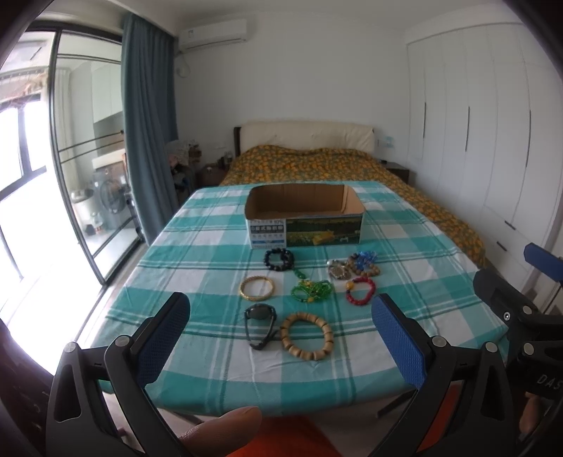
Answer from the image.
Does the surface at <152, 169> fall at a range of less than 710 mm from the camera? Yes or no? No.
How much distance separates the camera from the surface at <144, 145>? It's about 60 in away.
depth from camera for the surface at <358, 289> It's 15 in away.
